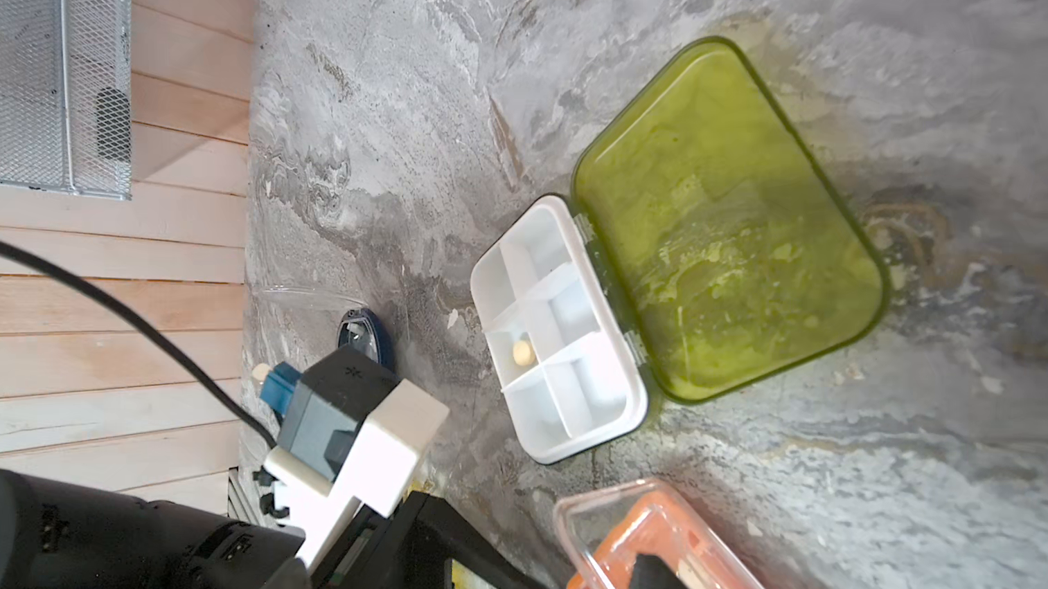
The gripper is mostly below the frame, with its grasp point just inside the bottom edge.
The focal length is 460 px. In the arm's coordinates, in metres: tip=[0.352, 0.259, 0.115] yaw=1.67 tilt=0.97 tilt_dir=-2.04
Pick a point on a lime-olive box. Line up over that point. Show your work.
Lime-olive box: at (563, 341)
Where the gripper would land: (711, 480)
Offset right in the picture: about -0.049 m
Offset up in the picture: about 0.043 m
Picture right, in the arm's axes = (cos(yaw), sin(yaw)) = (cos(1.67), sin(1.67)) = (-0.099, 0.995)
Picture up, in the arm's axes = (-sin(yaw), cos(yaw)) = (-0.995, -0.099)
Move = offset right * picture right + offset up * picture up = -0.049 * (-0.099, 0.995) + 0.043 * (-0.995, -0.099) = (-0.038, -0.053) m
New position = tip + move = (0.352, 0.259) + (-0.038, -0.053) = (0.314, 0.206) m
Length of the move = sqrt((-0.038)^2 + (-0.053)^2) = 0.065 m
Lined up before moving (within 0.02 m)? 0.065 >= 0.02, so no
